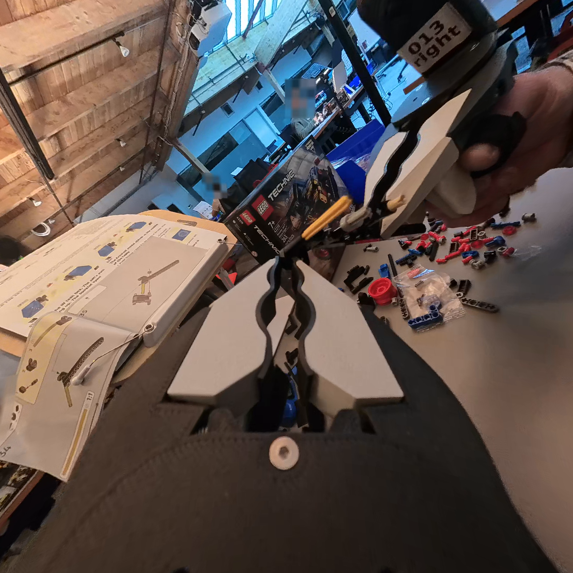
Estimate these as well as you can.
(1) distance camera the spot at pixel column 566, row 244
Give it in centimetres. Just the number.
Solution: 21.1
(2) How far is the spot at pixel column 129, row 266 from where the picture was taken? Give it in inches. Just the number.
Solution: 15.5
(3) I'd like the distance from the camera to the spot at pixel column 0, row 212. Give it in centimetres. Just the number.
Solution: 400.8
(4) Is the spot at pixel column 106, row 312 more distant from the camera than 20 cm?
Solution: Yes.
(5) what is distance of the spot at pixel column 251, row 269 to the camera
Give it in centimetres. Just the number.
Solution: 356.3
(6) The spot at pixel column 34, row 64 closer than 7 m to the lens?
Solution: Yes.
